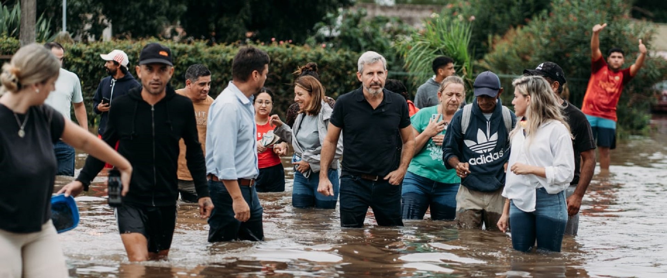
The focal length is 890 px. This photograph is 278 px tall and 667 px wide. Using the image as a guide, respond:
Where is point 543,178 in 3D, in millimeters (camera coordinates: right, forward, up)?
(1661, 7070, -310)

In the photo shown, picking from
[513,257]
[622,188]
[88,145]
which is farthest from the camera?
[622,188]

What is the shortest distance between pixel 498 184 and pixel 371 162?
126 cm

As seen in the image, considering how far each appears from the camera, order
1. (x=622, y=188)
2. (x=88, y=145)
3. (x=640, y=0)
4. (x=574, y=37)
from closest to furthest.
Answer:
1. (x=88, y=145)
2. (x=622, y=188)
3. (x=574, y=37)
4. (x=640, y=0)

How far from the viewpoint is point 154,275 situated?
637 centimetres

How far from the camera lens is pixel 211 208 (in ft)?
21.4

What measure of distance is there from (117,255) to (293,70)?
1269 centimetres

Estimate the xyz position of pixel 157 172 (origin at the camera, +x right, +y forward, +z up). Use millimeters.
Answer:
(-1244, 6324, -238)

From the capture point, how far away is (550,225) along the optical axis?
23.6 ft

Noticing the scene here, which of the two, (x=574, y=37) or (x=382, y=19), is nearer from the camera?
(x=574, y=37)

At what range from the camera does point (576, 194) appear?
7879mm

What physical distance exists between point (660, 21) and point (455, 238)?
139 feet

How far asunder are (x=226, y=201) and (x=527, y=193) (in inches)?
94.1

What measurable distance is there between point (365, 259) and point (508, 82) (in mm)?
14656

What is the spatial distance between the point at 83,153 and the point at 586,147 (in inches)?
414

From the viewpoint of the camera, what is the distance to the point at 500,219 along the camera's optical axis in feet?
25.0

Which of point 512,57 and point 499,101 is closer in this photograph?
point 499,101

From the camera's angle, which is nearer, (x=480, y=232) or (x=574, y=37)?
(x=480, y=232)

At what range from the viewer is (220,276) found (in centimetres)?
660

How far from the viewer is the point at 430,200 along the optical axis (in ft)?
31.1

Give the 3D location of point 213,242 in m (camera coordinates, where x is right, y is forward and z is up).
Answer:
(-0.98, 7.25, -0.84)

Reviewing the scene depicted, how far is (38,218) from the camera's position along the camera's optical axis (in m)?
4.93

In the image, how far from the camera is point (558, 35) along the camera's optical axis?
22.2m
